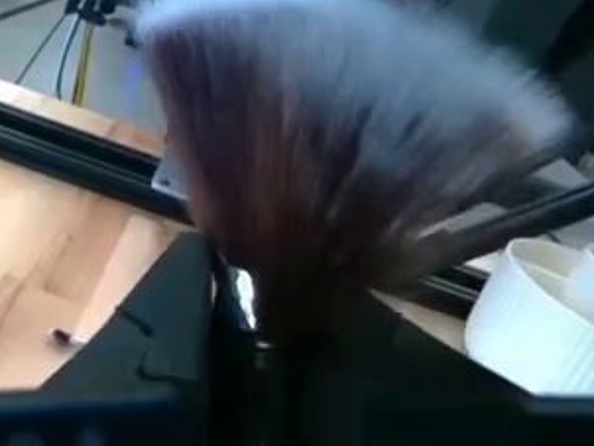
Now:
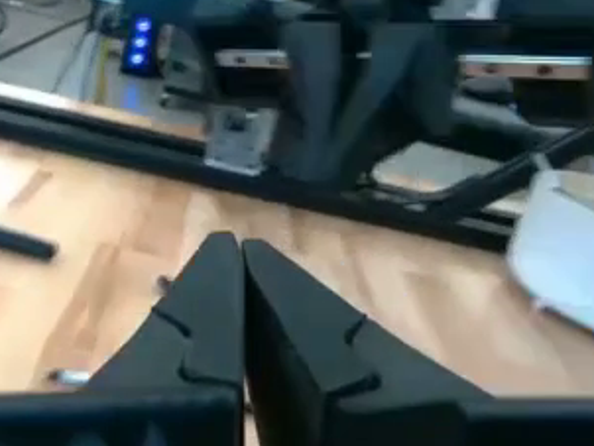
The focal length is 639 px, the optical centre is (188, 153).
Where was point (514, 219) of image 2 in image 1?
[484, 282]
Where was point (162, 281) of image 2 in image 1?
[58, 335]
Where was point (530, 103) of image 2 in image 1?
moved
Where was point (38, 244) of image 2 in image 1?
out of view
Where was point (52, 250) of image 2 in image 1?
out of view
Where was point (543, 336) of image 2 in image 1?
hidden
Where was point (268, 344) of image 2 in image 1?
on the gripper
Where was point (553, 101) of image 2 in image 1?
moved
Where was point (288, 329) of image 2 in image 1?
on the gripper
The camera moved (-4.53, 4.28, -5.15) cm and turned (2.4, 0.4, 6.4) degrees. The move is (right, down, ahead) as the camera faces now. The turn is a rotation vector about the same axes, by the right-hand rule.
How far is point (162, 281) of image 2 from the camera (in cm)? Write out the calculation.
In image 1: (58, 335)
Lens distortion: small
Corrected for the turn = (58, 335) rotated by (-2.4, -0.4, -6.4) degrees = (75, 378)
Parallax in y = 378 - 281 = 97 px
Pixels from centre = 378 - 153 = 225 px
Depth = (focal length × move down - pixels from centre × move ahead) / parallax = (639 × 4.28 - 225 × (-5.15)) / 97 = (2734.92 - (-1158.75)) / 97 = 3893.67 / 97 = 40.1 cm
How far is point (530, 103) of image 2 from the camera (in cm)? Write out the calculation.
In image 1: it moved, so can't triangulate
Depth ≈ 26.6 cm
